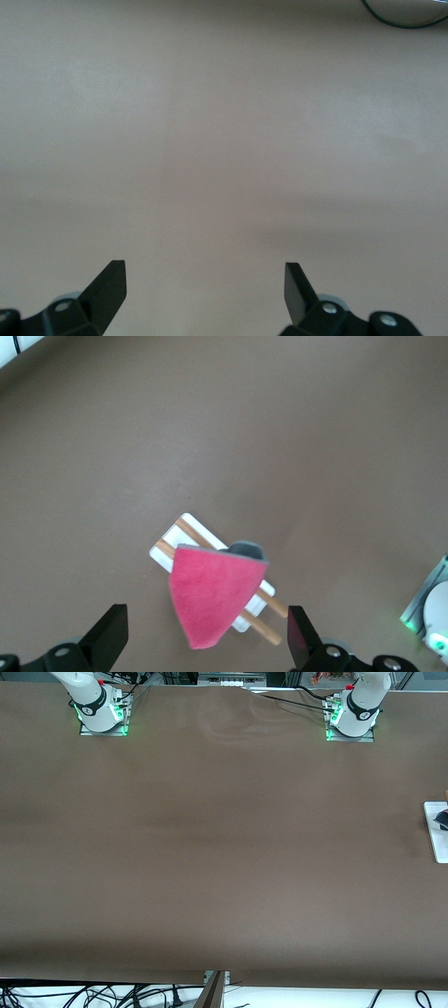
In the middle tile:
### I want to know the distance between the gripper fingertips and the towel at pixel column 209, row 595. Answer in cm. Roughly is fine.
19

